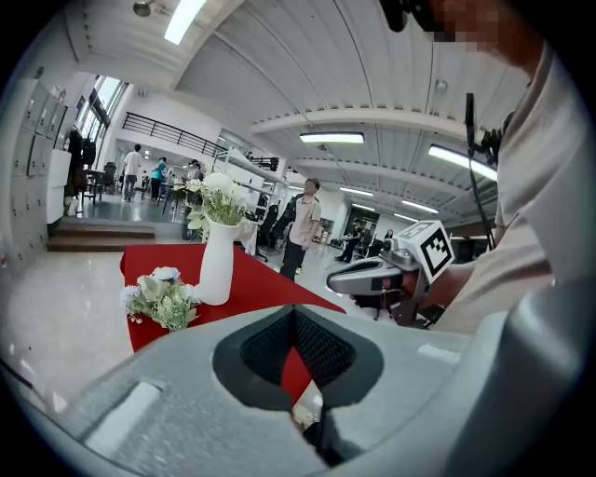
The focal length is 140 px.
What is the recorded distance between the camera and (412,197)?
402.6cm

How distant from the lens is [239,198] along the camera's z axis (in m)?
0.342

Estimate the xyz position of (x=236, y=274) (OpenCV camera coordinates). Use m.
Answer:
(-0.252, 0.164, 0.568)

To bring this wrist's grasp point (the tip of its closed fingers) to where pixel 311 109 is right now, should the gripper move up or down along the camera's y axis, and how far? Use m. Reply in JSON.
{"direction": "up", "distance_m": 2.196}

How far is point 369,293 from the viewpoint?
0.582ft

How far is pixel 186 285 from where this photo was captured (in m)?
0.304

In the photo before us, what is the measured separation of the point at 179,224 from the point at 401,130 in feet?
14.470

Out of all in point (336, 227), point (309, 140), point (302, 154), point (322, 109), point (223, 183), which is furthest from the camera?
point (336, 227)

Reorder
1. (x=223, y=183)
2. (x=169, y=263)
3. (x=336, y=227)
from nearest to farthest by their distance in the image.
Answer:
(x=223, y=183), (x=169, y=263), (x=336, y=227)

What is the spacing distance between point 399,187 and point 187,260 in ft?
17.255

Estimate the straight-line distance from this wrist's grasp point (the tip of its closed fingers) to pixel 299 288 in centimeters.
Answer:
53.7

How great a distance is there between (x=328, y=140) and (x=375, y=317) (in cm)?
301.2

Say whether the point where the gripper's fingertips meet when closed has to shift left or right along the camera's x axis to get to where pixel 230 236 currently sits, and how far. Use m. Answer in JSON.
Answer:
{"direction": "left", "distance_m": 0.178}

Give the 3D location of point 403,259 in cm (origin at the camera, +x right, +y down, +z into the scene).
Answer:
(15.5, 3.3, 17.0)

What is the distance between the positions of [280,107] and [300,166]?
2.566 m

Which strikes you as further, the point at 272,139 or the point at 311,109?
the point at 272,139

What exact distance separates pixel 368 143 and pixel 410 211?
3.630 m

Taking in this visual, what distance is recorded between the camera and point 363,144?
8.052 ft

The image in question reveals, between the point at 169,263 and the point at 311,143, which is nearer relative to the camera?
the point at 169,263

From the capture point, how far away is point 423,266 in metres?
0.148

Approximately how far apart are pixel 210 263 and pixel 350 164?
4137 mm

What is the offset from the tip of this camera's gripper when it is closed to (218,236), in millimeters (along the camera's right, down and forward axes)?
(-201, -54, 220)

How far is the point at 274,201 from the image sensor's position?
4221 mm

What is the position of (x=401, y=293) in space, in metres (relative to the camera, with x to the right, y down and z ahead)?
(0.159, 0.084, 0.171)

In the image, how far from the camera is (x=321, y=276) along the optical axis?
2934mm

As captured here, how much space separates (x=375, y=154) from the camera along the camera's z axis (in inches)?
102.79
